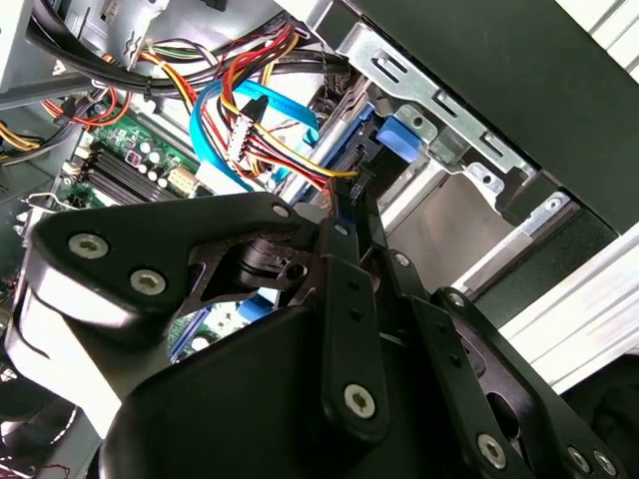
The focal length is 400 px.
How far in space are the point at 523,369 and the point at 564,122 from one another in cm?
8.0

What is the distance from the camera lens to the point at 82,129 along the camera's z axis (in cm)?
29.3

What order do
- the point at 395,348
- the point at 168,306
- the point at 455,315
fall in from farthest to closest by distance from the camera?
the point at 455,315 → the point at 395,348 → the point at 168,306

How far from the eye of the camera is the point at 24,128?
31.7cm

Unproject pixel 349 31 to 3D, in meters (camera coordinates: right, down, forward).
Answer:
(0.010, -0.065, 0.125)

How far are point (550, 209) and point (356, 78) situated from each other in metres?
0.155

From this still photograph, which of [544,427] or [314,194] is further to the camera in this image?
[314,194]

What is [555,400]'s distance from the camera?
0.092m

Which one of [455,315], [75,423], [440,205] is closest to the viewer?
[455,315]

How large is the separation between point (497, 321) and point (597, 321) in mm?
276

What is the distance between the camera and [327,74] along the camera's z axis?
0.242m

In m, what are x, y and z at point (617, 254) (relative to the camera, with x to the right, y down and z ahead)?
(0.255, 0.015, 0.333)

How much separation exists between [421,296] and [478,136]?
62 mm

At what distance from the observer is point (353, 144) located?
159 mm

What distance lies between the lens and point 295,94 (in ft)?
0.941

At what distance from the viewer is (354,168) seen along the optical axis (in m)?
0.161

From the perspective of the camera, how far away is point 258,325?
0.264 ft

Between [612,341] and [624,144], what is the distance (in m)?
0.330

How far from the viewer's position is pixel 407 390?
0.081 meters

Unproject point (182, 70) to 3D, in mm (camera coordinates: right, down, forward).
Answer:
(-97, -119, 279)

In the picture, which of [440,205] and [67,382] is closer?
[67,382]

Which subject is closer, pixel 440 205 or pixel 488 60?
pixel 488 60

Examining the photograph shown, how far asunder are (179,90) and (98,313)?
19.3cm
